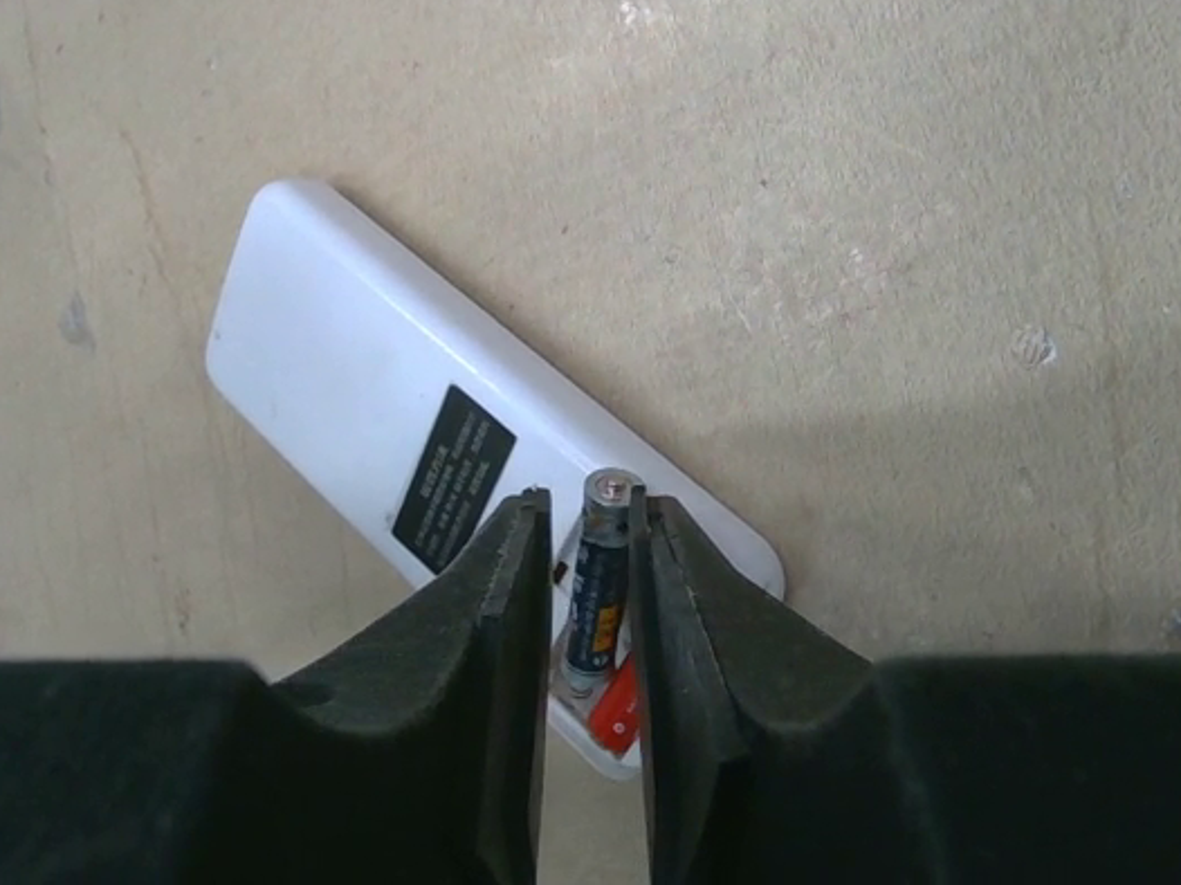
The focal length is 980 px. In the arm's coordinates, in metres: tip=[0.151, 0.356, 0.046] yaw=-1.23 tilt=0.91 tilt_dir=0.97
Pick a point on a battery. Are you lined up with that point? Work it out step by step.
Battery: at (596, 616)
Spot straight below the gripper: (609, 525)
Error right in the picture ≈ -0.006 m
Error up in the picture ≈ -0.018 m
Picture right, in the arm's axes = (cos(yaw), sin(yaw)) = (cos(-1.23), sin(-1.23)) = (0.334, -0.942)
Picture up, in the arm's axes = (-sin(yaw), cos(yaw)) = (0.942, 0.334)
Move = error right × picture right + error up × picture up = -0.006 × (0.334, -0.942) + (-0.018) × (0.942, 0.334) = (-0.019, 0.000) m
New position = tip + move = (0.151, 0.356) + (-0.019, 0.000) = (0.132, 0.356) m
Length of the move = √((-0.019)² + 0.000²) = 0.019 m
Lined up (within 0.02 m)? 0.019 < 0.02, so yes
